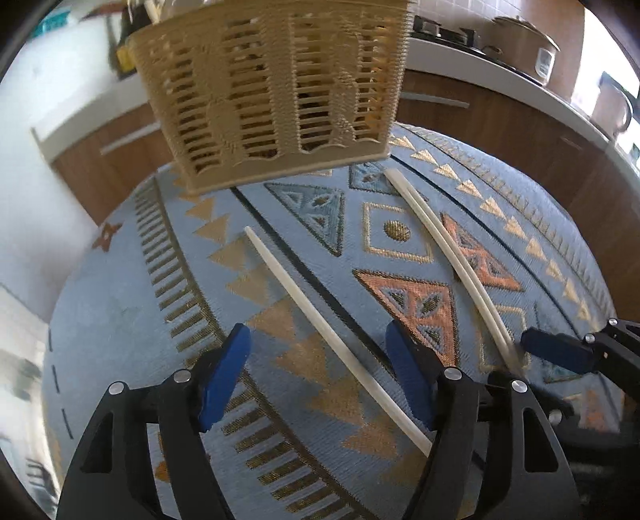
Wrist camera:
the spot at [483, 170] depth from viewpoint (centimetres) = 19.5
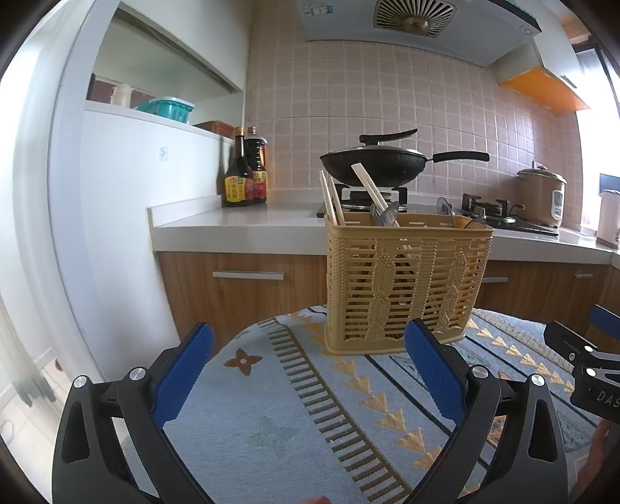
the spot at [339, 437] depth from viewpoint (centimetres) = 15.0
